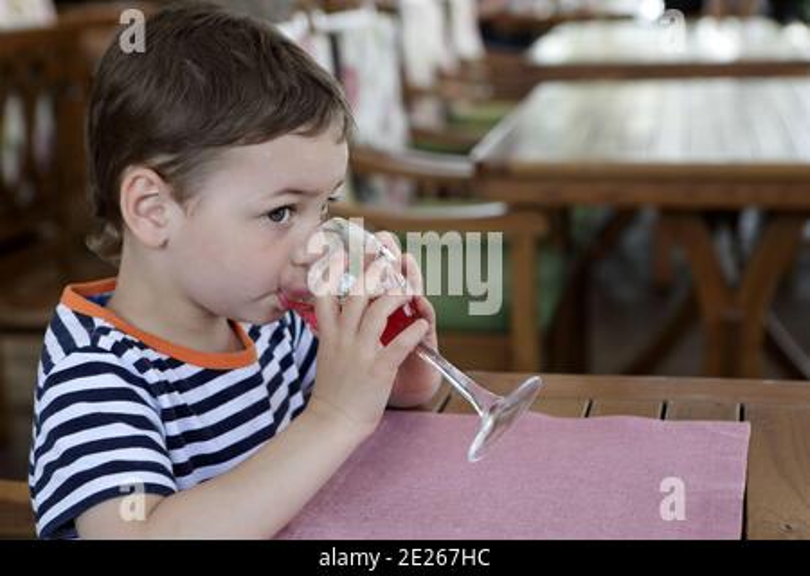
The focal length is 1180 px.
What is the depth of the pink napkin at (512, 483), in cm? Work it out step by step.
Edge pixels: (334, 475), (746, 477)
Physical size: about 32.4 cm
Apparent size = sqrt((746 - 334)^2 + (477 - 475)^2) = 412 px
Distance from the camera = focal length * physical size / apparent size = 1180 * 32.4 / 412 = 92.8 cm
